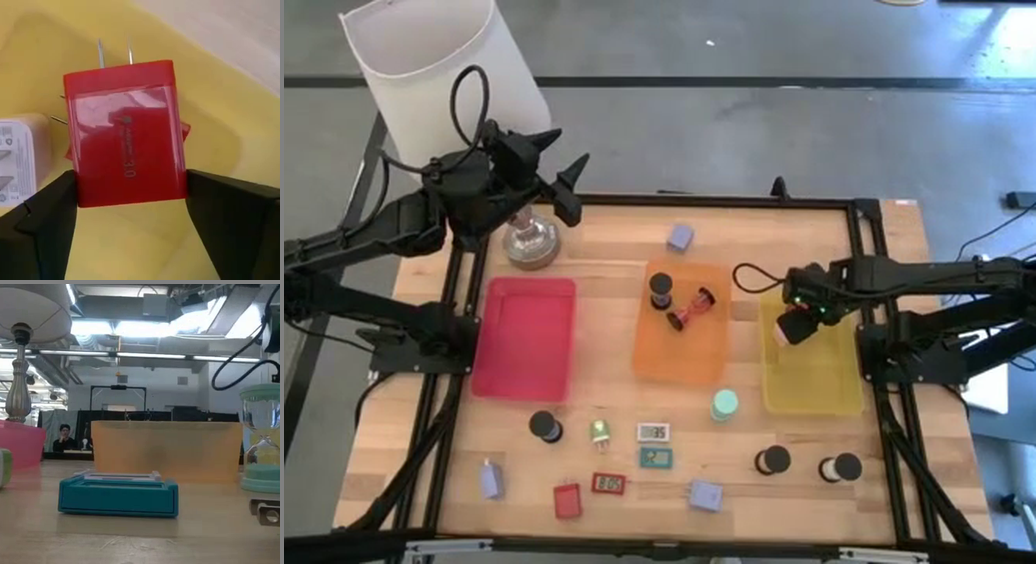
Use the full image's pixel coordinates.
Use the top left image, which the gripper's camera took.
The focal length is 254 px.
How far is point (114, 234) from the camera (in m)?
0.17
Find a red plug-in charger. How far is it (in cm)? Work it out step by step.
Location: (127, 133)
Opposite edges: (118, 66), (132, 202)
Apparent size = sqrt((132 - 118)^2 + (202 - 66)^2) = 137 px
Real size: about 5.3 cm
Distance from the camera = focal length * real size / apparent size = 254 * 5.3 / 137 = 9.8 cm
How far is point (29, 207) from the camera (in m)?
0.07
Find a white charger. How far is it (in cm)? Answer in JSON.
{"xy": [10, 162], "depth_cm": 11.6}
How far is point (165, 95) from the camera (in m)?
0.10
